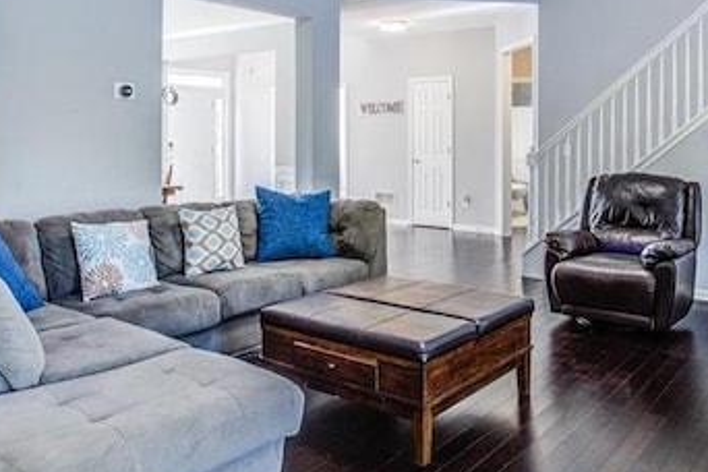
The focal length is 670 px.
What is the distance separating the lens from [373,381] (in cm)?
282

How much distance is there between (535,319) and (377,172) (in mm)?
5657

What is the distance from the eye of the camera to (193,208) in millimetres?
4432

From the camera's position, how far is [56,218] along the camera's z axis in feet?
12.8

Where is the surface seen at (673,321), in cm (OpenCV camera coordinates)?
(207, 55, 422)

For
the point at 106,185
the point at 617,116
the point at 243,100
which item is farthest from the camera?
the point at 243,100

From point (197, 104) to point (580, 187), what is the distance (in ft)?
20.0

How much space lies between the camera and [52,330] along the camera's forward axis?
2.98 m

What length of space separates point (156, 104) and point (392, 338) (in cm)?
282

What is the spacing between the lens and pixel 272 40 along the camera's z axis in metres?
8.52

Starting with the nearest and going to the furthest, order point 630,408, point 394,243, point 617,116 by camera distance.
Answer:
point 630,408 → point 617,116 → point 394,243

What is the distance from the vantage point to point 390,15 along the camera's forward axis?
766 centimetres

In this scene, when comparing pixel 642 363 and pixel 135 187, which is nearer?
pixel 642 363

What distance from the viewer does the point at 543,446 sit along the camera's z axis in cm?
284

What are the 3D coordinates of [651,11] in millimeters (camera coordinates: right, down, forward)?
(2803, -2118, 5924)

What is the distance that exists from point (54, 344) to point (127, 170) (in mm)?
2071

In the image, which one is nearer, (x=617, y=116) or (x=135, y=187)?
(x=135, y=187)

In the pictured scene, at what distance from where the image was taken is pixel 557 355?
398 cm

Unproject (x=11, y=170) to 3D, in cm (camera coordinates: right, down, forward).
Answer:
(-197, -39, 402)

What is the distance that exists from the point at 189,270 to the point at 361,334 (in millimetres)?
1708

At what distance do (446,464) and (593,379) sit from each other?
4.14 feet

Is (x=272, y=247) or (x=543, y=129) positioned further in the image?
(x=543, y=129)

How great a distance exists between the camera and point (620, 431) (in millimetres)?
2939
